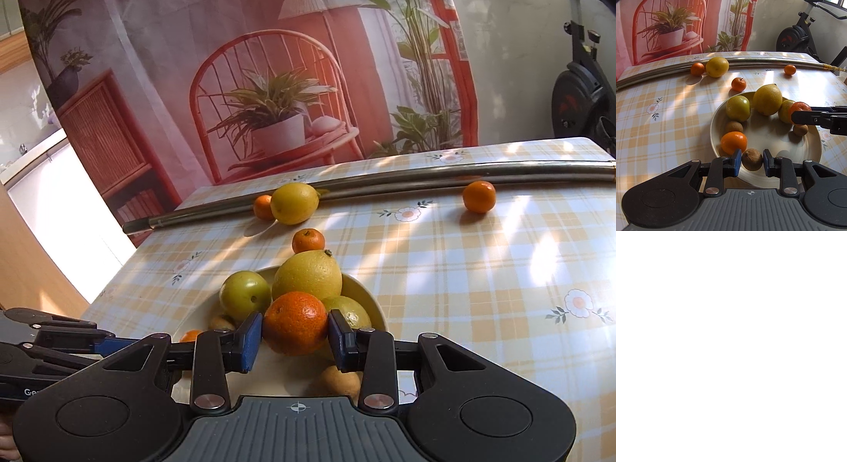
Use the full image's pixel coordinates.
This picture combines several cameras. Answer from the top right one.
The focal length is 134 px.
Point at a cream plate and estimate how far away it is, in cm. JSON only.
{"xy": [813, 147], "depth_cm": 22.5}
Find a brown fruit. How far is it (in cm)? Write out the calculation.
Position in the image: (752, 159)
Opposite edges: (752, 148), (752, 171)
Span in pixels = 171 - 148 = 23 px
Actual span ≈ 2.5 cm
Depth = focal length · actual span / span in pixels = 134 · 2.5 / 23 = 14.6 cm
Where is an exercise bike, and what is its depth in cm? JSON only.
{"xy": [807, 35], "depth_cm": 97.8}
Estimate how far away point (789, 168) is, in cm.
8.5
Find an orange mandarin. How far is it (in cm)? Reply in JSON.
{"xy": [733, 142], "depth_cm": 18.1}
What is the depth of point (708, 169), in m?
0.09
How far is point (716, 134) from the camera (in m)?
0.20
